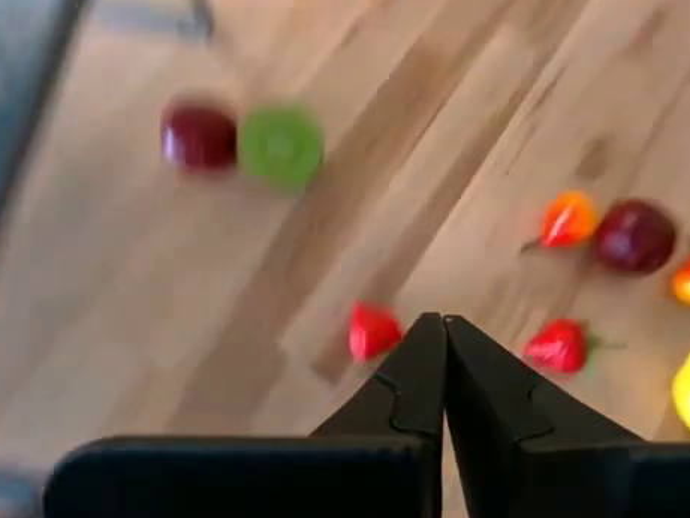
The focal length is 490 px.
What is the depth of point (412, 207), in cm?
32.0
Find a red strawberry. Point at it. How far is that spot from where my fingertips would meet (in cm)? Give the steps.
Where the fingertips would meet: pixel (437, 341), depth ≈ 11.0 cm
Red strawberry: pixel (374, 325), depth ≈ 27.8 cm
Ahead = object depth - fingertip depth = 27.8 - 11.0 = 16.8 cm
Right of the fingertips ≈ -2.0 cm
Down from the fingertips ≈ 2.0 cm
Total distance = sqrt(ahead^2 + right^2 + down^2) = sqrt(16.8^2 + (-2.0)^2 + 2.0^2) = 17.0 cm
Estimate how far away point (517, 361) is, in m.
0.079
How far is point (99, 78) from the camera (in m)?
0.322
